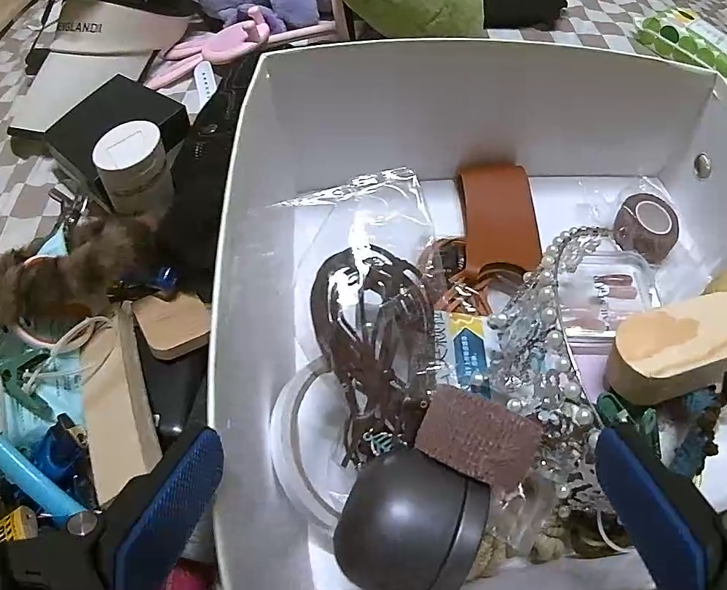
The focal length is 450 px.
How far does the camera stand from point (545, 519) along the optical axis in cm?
16.2

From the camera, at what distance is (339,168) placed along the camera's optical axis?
27.5 centimetres

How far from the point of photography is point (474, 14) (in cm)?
31.4

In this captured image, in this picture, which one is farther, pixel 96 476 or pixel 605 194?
pixel 605 194

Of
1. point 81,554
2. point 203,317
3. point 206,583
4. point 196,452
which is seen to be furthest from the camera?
point 203,317

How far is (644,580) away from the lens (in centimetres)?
9.6

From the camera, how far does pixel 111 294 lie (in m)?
0.237

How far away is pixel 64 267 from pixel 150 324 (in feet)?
0.203

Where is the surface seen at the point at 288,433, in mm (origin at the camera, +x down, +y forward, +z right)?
(53, 166, -30)

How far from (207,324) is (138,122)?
0.145 m

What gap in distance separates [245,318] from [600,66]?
238mm

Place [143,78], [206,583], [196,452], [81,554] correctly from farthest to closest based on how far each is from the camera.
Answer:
[143,78], [206,583], [196,452], [81,554]

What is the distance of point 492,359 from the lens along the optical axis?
0.179 m

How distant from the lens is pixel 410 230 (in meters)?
0.184

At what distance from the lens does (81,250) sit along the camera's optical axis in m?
0.198

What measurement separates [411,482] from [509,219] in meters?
0.177

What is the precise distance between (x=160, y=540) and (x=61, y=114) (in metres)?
0.380

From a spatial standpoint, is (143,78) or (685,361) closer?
(685,361)

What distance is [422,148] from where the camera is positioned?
0.265 metres

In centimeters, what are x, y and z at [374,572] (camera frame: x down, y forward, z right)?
(8.5, 11.8, 0.1)

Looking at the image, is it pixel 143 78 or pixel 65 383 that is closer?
pixel 65 383

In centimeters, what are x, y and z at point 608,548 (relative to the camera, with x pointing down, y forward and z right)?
(11.1, 14.9, 10.3)

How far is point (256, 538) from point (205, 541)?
40 millimetres
